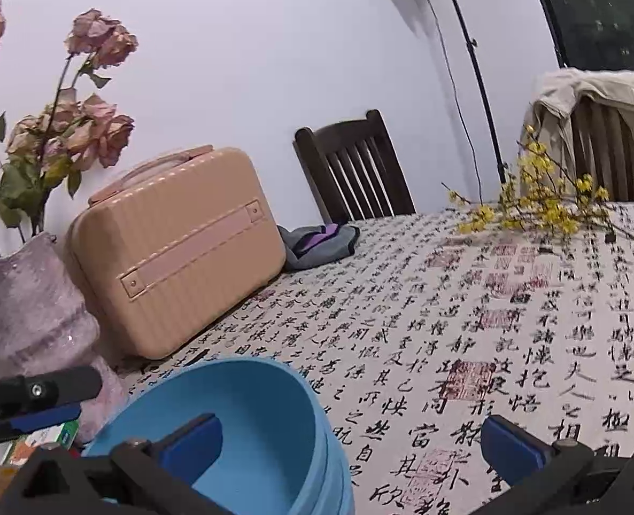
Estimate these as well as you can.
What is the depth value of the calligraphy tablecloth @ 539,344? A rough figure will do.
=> 31 centimeters
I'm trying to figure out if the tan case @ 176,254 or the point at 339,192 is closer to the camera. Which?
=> The tan case @ 176,254
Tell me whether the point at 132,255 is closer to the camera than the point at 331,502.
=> Nope
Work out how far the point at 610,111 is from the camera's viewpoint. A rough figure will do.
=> 93 centimeters
